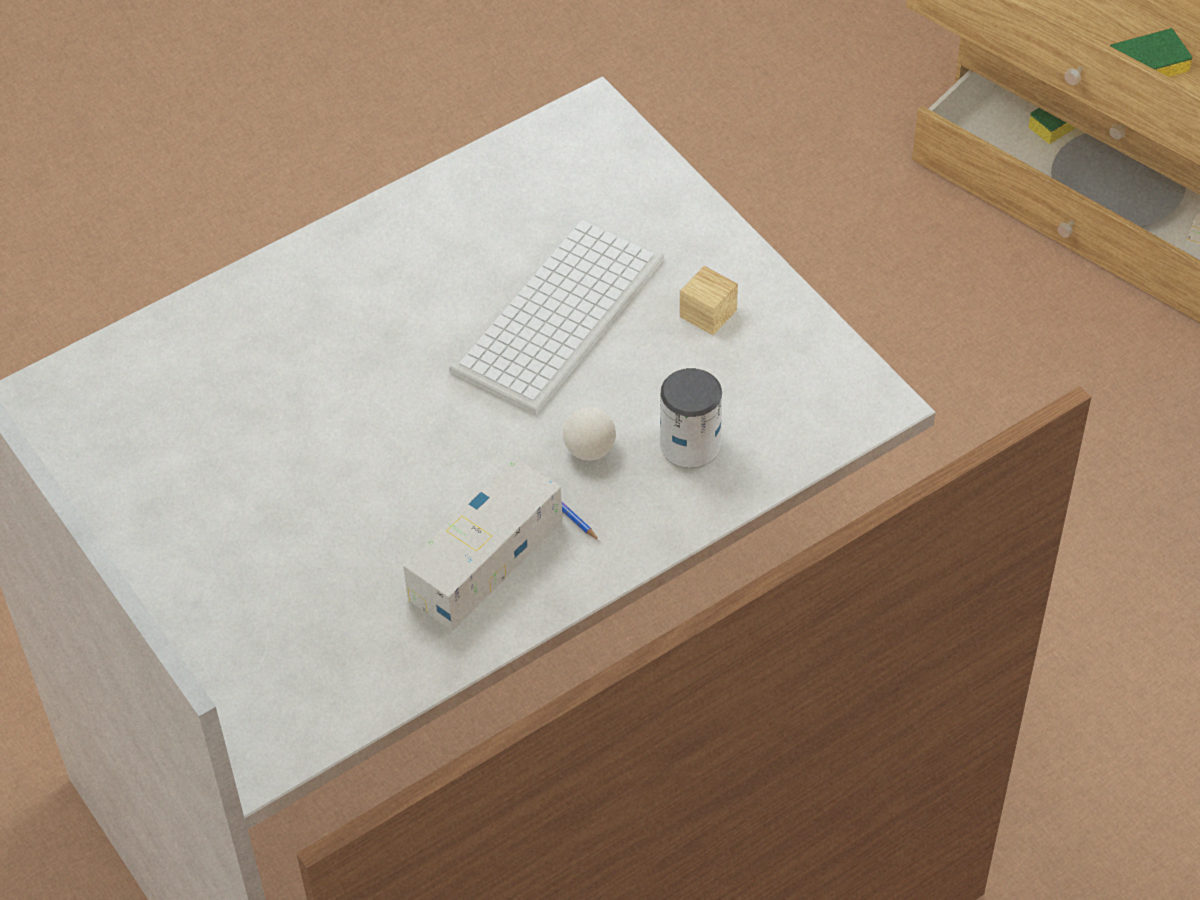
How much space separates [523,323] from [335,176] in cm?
154.0

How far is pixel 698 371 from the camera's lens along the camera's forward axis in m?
3.09

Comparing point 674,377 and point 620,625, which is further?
point 620,625

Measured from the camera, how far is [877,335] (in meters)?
4.47

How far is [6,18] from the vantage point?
4.98 m

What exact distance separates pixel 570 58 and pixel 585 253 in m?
1.63

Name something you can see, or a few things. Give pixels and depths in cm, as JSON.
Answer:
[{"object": "ball", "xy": [589, 433], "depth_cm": 310.5}, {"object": "cube", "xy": [708, 300], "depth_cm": 323.5}]

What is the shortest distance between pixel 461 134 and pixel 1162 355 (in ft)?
4.38

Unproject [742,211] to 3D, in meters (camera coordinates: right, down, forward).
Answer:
(0.256, -0.428, 4.647)

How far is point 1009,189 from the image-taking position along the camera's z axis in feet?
15.00

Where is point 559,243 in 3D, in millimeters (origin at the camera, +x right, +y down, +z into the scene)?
(-52, -267, 3349)

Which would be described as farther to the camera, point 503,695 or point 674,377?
point 503,695

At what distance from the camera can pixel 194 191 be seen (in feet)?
15.42

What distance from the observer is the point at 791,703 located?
2.95m

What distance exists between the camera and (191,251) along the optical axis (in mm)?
4612

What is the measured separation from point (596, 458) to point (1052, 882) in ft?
3.80

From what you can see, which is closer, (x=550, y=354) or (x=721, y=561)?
(x=550, y=354)

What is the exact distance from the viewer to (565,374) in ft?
10.56
